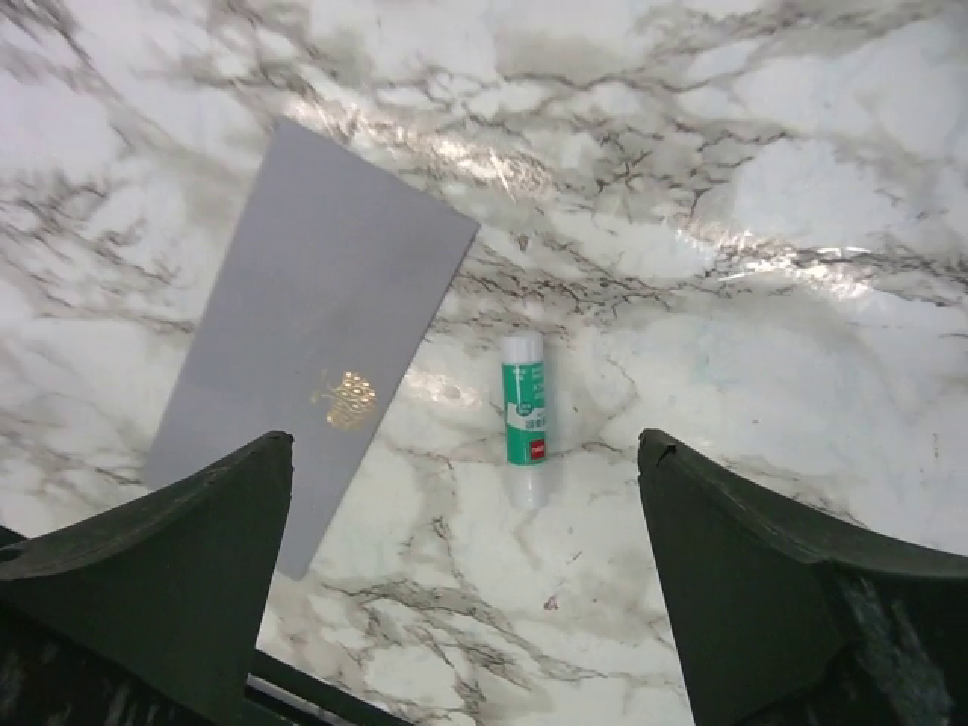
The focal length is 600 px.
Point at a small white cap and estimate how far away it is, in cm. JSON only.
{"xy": [525, 480], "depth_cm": 29.5}
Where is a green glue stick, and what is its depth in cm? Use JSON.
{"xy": [522, 348], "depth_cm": 27.0}
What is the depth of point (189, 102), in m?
0.291
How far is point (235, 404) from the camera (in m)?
0.317
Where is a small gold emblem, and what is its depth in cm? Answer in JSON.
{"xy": [354, 397], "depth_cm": 30.3}
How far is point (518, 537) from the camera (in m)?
0.303
